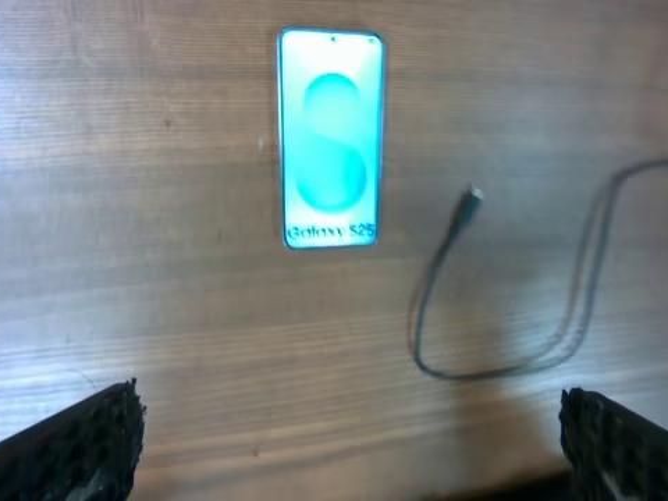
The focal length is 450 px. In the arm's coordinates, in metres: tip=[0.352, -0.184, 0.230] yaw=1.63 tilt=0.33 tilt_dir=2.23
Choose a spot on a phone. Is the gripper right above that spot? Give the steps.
Phone: pixel (330, 61)
Going straight down, the gripper lands at: (267, 210)
Offset right in the image ≈ 0.044 m
Offset up in the image ≈ 0.100 m
Image right, in the arm's axes = (cos(yaw), sin(yaw)) = (cos(1.63), sin(1.63)) = (-0.059, 0.998)
Image up, in the arm's axes = (-sin(yaw), cos(yaw)) = (-0.998, -0.059)
Move = offset right × image right + offset up × image up = 0.044 × (-0.059, 0.998) + 0.100 × (-0.998, -0.059) = (-0.102, 0.038) m
Goal = tip + move = (0.352, -0.184) + (-0.102, 0.038) = (0.250, -0.146) m
Distance to move = √((-0.102)² + 0.038²) = 0.109 m
Lined up (within 0.02 m)? 0.109 ≥ 0.02, so no
